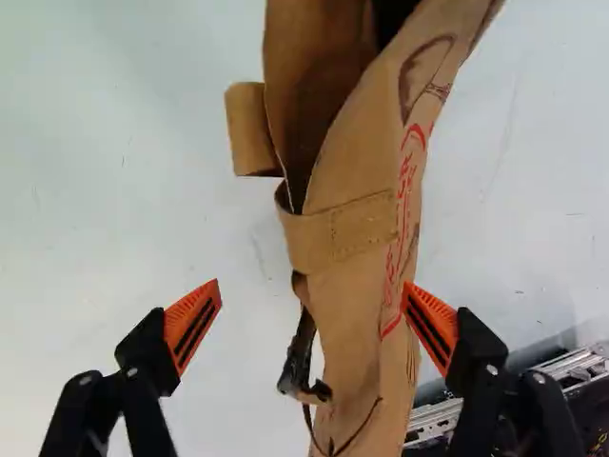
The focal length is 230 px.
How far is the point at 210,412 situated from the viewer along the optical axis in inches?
21.67

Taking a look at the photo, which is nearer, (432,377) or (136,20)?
(136,20)

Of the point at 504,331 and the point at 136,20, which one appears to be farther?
the point at 504,331

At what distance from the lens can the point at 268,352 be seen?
1.583 feet

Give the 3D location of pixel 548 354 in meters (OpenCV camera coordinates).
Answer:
(0.501, 0.250, 0.470)

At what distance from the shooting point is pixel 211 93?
12.56 inches

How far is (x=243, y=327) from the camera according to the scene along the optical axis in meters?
0.46

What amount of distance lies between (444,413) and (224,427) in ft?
1.70

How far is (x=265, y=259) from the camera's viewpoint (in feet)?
1.34

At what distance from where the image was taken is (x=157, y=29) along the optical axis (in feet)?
0.96

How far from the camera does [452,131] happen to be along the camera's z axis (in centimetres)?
33.4

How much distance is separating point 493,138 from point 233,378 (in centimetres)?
66.8

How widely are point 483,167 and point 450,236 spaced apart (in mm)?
118

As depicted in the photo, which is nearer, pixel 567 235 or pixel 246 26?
pixel 246 26

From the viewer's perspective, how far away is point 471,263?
0.41 meters

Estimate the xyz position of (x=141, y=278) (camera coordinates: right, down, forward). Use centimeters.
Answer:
(-32.1, 7.6, 42.2)

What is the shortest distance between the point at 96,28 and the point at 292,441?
2.920ft
